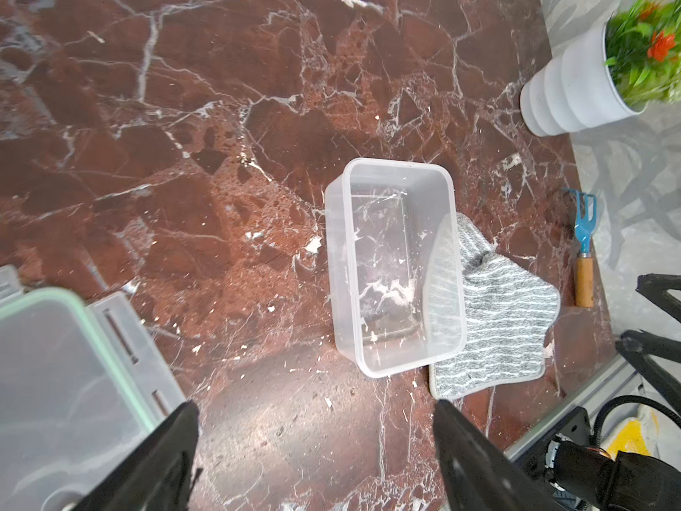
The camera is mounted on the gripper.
Is the spot at <291, 73> more distant from the camera than 600 millimeters? Answer yes or no. No
what depth is the spot at <84, 481> at 206 millimeters
Between the spot at <431, 242> and the spot at <636, 345>, which is at greater depth? The spot at <431, 242>
Given 130 millimeters, is the spot at <237, 354> nearer the camera than that? Answer yes or no. No
the depth at the spot at <116, 63>? 234 millimeters
distance from camera to the spot at <570, 450>? 443 millimeters
Estimate, in the real 3D scene, the distance from the spot at <116, 63> to the spot at <291, 73>. 166 millimeters
From the spot at <636, 345>, how far is the spot at <237, 354>? 300 millimeters
